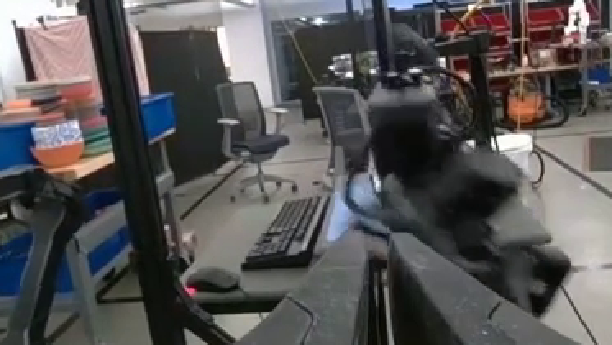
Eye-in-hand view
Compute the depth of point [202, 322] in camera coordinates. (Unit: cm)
75.9
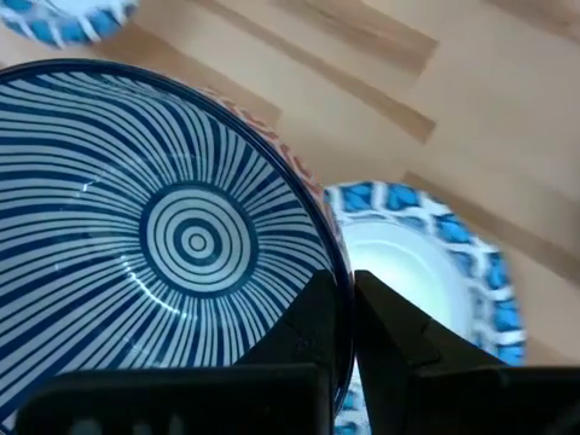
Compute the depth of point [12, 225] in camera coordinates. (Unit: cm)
13.6
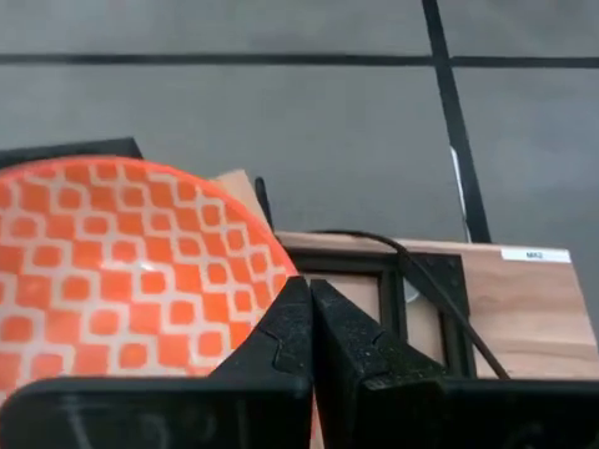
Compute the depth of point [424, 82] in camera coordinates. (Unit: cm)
180.5
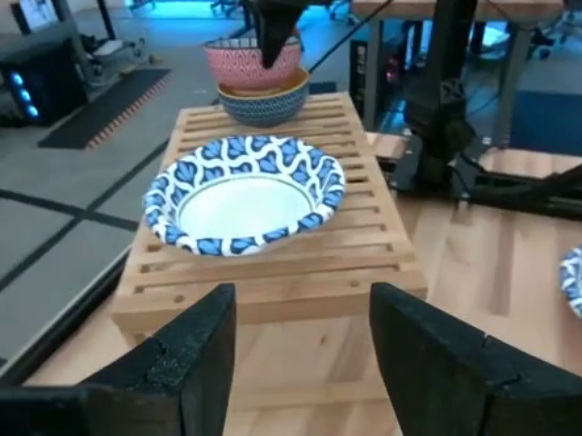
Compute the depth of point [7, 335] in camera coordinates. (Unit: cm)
170.2
